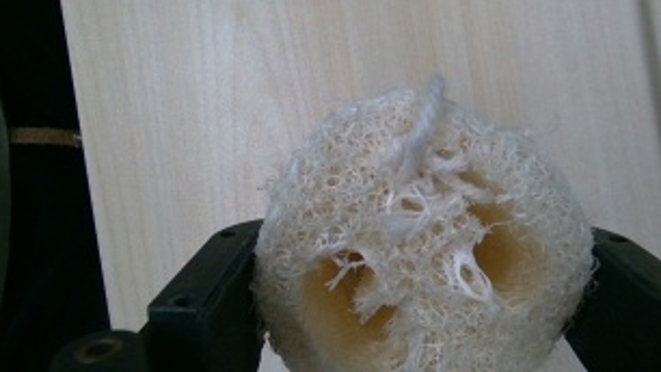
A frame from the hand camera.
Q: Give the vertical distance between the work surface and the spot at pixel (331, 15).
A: 0 millimetres
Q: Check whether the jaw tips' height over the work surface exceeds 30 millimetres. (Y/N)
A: Y
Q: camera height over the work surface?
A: 169 millimetres
